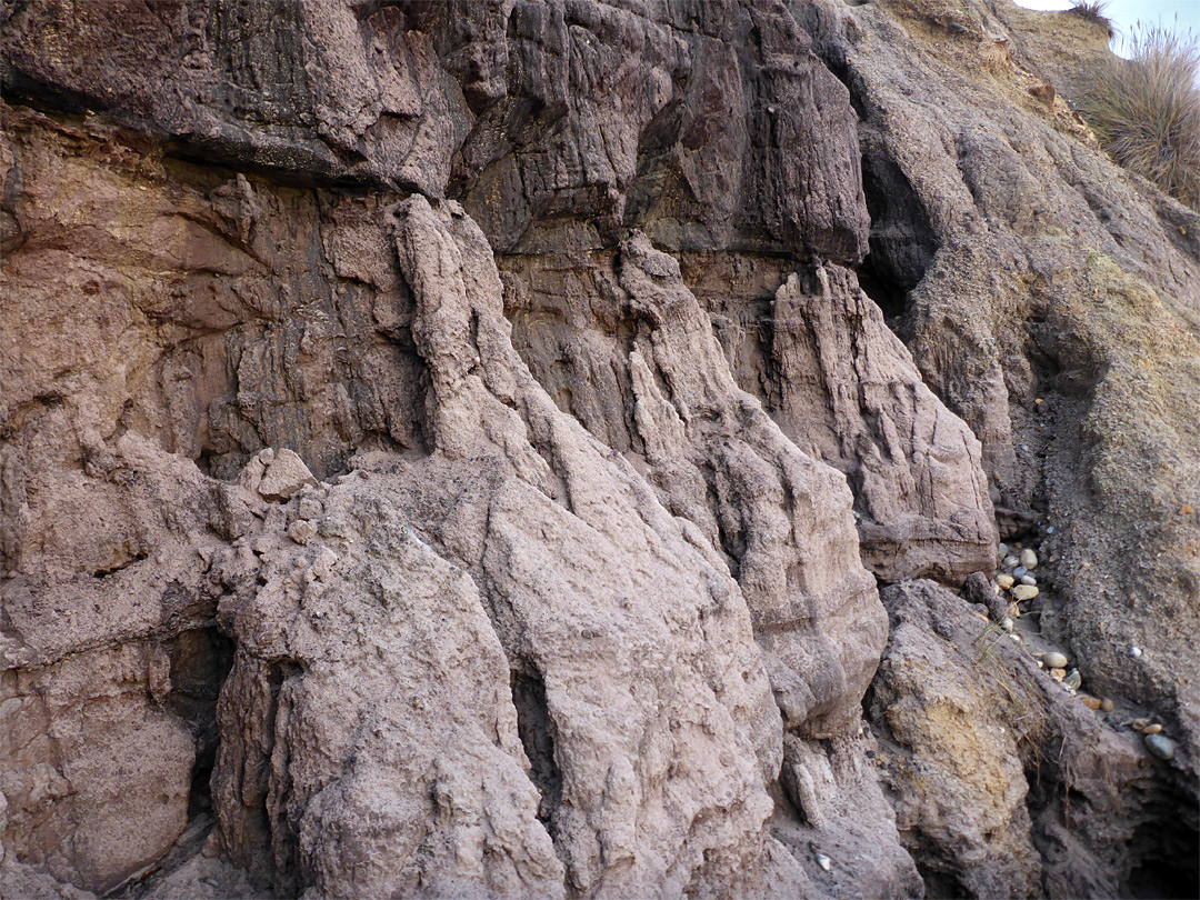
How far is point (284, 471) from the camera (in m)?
3.438
